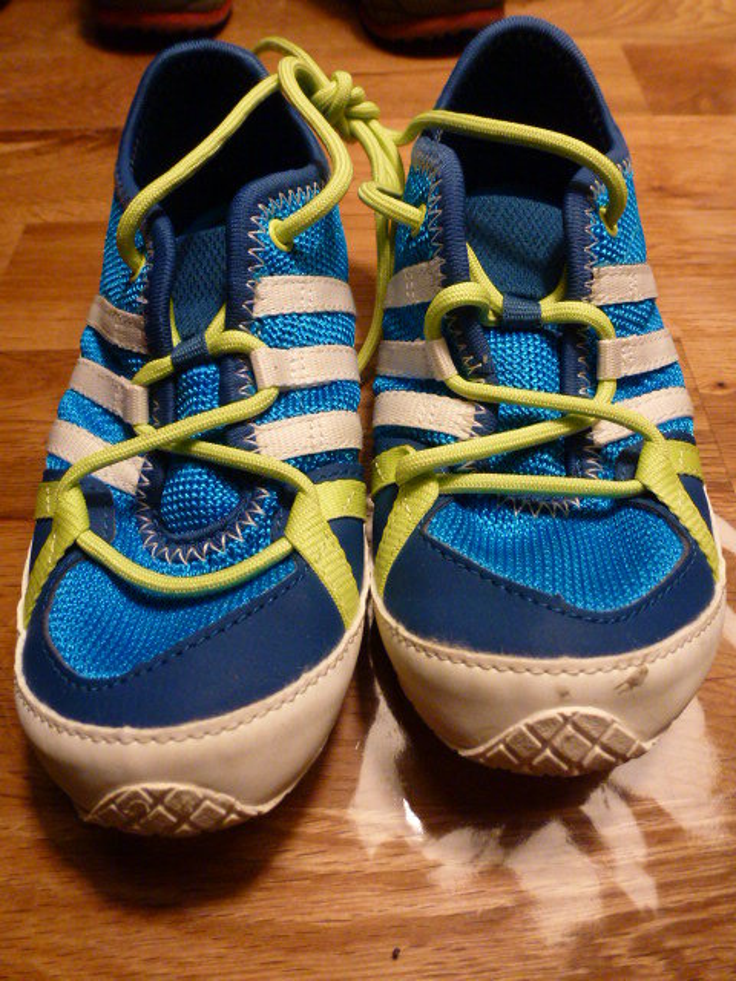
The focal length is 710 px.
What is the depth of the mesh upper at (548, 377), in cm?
18.7
